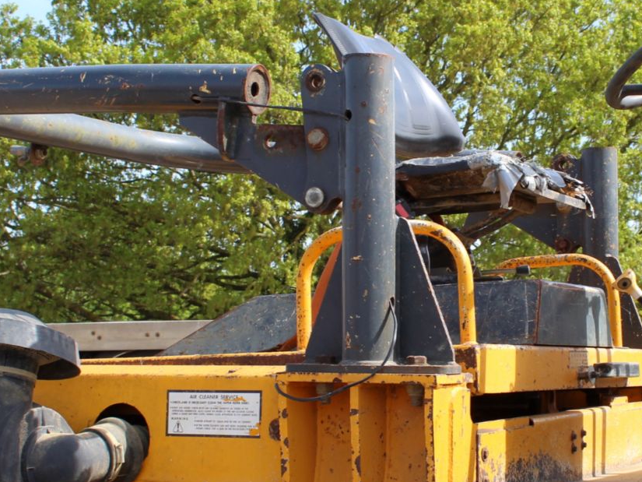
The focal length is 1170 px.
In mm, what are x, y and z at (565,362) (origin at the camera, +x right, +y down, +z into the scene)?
(726, 361, 3440)

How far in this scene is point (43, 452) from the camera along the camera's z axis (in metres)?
2.76

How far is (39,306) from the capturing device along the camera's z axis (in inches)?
559

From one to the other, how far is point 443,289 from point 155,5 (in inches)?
469

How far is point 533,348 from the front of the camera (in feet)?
10.5

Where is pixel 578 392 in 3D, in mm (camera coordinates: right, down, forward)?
(884, 518, 3969)

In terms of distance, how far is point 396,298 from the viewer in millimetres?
2723

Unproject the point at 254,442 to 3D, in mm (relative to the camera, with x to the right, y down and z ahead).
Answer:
(-154, 473, 2761)

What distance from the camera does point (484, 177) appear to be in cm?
351

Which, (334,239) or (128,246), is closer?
(334,239)

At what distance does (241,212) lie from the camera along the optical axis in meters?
13.6

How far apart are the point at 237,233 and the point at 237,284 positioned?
4.32ft

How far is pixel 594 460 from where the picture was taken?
140 inches

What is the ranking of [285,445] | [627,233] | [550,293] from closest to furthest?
1. [285,445]
2. [550,293]
3. [627,233]

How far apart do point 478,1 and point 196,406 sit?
12.2 metres

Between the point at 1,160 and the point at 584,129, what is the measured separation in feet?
22.8

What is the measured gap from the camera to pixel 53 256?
46.3ft

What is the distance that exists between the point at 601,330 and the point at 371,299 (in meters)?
1.51

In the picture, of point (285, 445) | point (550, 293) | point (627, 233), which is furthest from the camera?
point (627, 233)

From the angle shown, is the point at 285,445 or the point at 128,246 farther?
the point at 128,246

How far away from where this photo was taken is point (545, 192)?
3.96 metres

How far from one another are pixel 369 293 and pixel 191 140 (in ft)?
5.08

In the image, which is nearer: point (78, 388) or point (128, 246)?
point (78, 388)
